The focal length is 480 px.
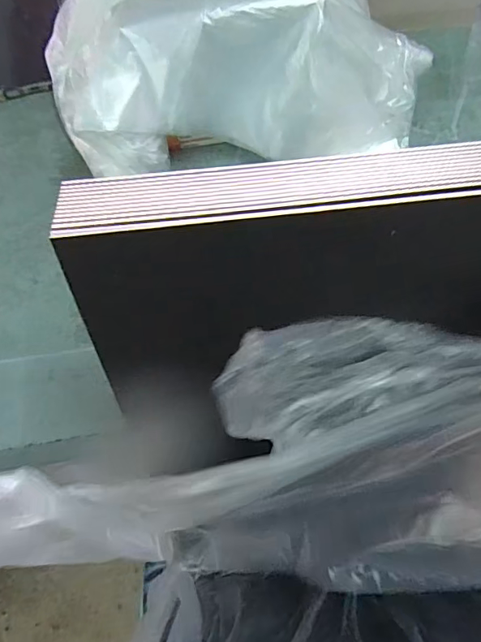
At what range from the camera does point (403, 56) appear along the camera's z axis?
1.300 ft

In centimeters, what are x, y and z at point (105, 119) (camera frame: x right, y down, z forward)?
(-10.5, -15.7, 37.3)

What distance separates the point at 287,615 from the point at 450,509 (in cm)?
13.8

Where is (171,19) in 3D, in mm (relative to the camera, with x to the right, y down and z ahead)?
(-50, -220, 345)

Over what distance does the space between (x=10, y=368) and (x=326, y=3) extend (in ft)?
1.191

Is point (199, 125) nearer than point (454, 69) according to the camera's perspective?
Yes

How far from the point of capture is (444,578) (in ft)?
0.864

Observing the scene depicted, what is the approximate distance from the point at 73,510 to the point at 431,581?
22.4 cm

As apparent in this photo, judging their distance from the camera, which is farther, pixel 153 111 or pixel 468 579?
pixel 153 111

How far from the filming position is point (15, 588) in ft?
3.583

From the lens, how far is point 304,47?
36.5cm

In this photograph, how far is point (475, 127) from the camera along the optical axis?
1.435 ft

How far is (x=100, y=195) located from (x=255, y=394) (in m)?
0.121

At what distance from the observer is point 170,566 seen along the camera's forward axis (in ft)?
1.297

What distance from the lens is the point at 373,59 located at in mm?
385

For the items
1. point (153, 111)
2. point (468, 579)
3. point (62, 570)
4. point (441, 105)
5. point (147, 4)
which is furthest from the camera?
point (62, 570)

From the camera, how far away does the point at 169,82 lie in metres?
0.372

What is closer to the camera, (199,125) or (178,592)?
(178,592)

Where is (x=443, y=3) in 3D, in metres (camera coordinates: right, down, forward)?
(0.208, -0.326, 0.474)

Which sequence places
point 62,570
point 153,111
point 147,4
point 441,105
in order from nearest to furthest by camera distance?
point 147,4, point 153,111, point 441,105, point 62,570

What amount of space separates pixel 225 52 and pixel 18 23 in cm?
28.5

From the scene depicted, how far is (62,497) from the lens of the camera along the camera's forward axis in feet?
1.051

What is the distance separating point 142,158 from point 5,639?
1.146 meters
